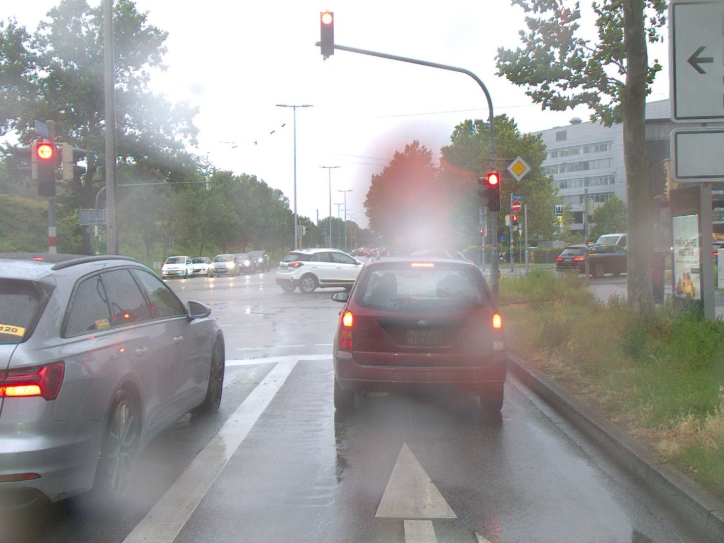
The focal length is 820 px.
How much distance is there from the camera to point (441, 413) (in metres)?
7.34

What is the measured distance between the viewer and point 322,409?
8.05 meters

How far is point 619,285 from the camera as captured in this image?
8.11 m

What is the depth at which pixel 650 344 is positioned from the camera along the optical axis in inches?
421

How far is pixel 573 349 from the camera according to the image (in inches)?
413

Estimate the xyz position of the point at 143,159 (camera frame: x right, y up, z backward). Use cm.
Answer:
(-1645, 801, -6213)

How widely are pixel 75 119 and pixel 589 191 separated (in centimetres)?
6210

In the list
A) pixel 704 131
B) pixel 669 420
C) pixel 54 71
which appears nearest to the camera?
pixel 669 420

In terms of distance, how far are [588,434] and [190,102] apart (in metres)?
61.7

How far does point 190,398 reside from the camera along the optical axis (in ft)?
21.7

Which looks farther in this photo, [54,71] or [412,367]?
[54,71]

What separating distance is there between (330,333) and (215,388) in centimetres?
126

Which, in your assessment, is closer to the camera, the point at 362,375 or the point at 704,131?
the point at 362,375

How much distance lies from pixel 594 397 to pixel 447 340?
5.98ft

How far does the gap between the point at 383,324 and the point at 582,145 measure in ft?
9.20

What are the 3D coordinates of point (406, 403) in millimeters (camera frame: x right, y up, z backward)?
(400, -1122, -7281)

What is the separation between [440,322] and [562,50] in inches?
116

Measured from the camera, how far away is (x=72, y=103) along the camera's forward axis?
194ft

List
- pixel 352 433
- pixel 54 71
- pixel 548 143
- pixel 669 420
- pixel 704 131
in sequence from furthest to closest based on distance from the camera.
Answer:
pixel 54 71
pixel 548 143
pixel 704 131
pixel 352 433
pixel 669 420

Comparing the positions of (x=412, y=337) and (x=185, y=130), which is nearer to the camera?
(x=412, y=337)

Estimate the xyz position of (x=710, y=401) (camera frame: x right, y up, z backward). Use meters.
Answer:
(3.04, -1.08, -7.02)

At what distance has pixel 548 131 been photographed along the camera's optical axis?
27.1ft

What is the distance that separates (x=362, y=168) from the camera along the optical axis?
7.29m
